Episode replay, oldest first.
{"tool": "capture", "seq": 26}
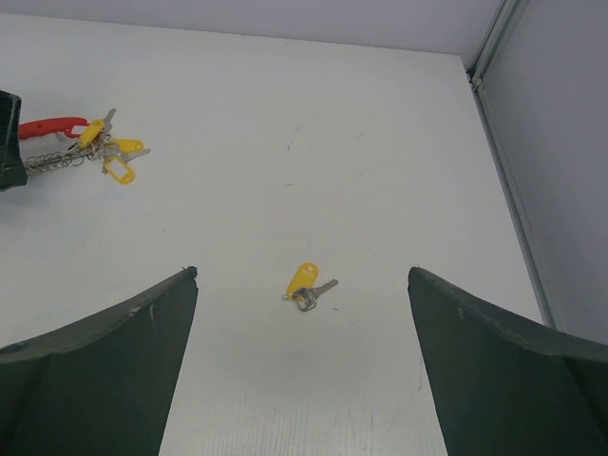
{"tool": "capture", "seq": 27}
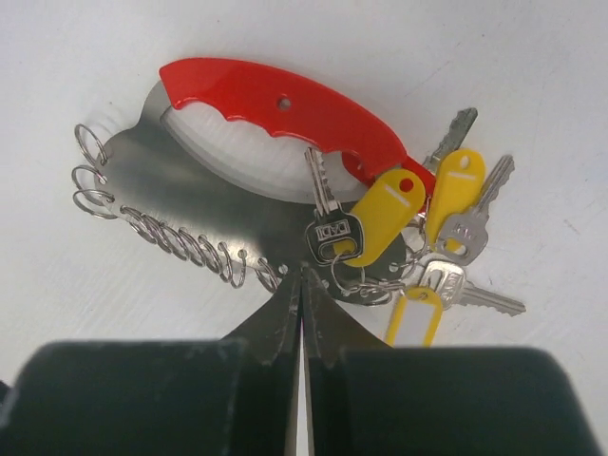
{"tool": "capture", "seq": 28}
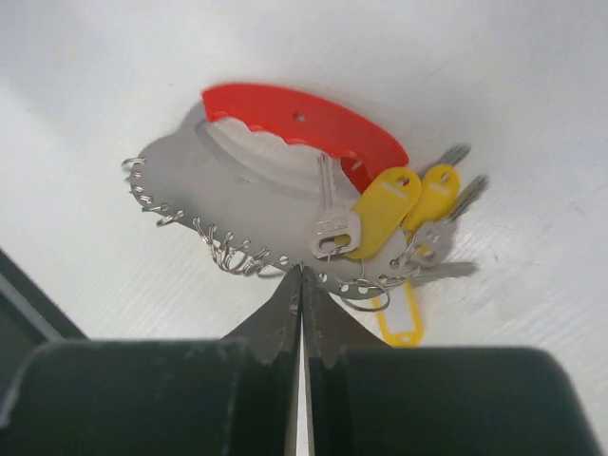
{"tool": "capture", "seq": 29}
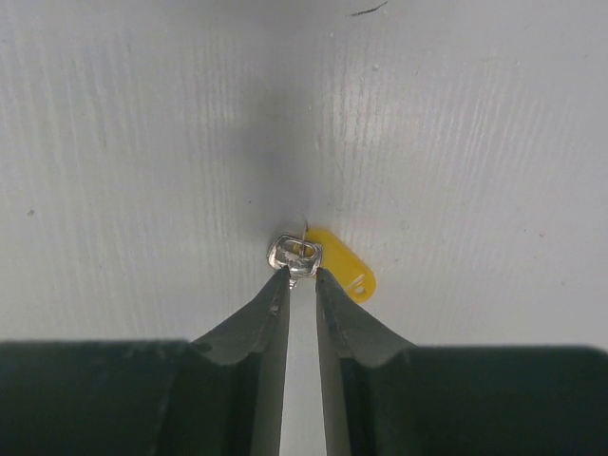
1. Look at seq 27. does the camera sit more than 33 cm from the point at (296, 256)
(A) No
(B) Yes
A
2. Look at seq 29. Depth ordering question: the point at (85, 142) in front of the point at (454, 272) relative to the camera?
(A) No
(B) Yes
B
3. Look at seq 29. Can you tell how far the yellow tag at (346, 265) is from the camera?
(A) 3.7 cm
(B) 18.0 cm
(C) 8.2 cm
B
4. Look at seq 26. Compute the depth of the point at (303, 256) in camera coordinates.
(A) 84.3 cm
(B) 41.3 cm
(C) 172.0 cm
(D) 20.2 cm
B
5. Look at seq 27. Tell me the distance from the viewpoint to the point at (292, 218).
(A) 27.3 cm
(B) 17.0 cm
B
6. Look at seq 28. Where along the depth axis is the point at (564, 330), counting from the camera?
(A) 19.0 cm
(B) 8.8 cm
A
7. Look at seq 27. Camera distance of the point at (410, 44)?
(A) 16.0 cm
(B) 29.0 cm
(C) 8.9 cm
A
